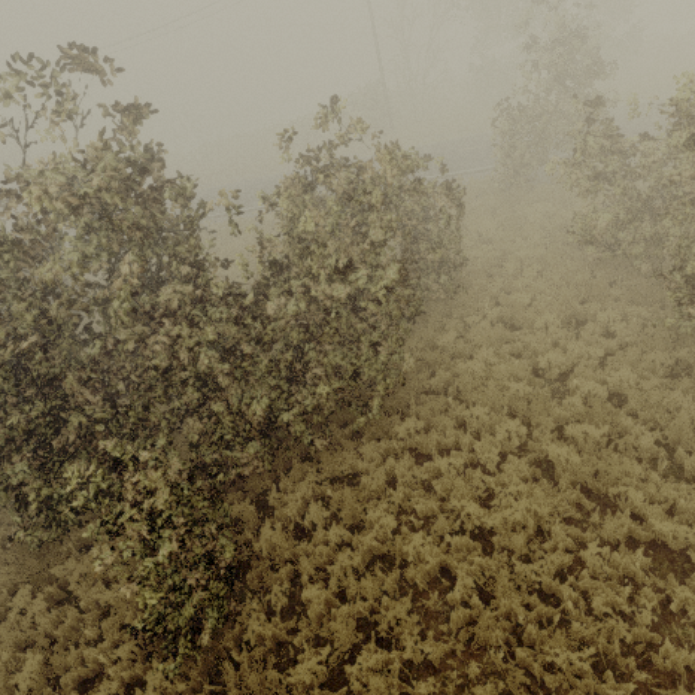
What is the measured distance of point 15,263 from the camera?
7.54m

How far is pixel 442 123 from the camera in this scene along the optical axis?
32255 millimetres

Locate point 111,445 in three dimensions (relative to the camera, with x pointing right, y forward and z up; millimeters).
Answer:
(-3172, 6530, -1295)

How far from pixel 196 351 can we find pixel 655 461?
25.5 ft

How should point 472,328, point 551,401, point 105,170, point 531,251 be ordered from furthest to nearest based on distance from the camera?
point 531,251
point 472,328
point 551,401
point 105,170

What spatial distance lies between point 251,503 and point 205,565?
2.90 m

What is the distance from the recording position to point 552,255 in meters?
13.0

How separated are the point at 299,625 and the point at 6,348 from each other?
586cm

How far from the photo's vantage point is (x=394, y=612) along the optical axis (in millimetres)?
6412

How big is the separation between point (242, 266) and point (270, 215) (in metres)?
15.0

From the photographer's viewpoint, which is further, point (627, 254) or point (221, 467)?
point (627, 254)

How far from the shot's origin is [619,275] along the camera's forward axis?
12214 millimetres

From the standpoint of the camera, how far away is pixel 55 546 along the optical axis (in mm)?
9383

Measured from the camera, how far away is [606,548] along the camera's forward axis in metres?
6.55

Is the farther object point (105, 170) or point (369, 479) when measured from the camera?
point (369, 479)

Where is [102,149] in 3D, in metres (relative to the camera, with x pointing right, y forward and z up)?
(-3.78, 7.35, 3.07)

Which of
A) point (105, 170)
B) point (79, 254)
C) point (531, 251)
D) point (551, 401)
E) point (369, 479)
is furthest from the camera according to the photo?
point (531, 251)

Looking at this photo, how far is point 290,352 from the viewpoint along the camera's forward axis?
898cm

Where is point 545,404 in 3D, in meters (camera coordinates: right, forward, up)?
(3.63, 8.71, -1.03)

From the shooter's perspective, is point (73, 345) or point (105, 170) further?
point (73, 345)

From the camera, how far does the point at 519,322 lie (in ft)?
37.9

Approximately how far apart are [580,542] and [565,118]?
50.5ft

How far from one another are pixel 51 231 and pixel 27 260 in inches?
24.8
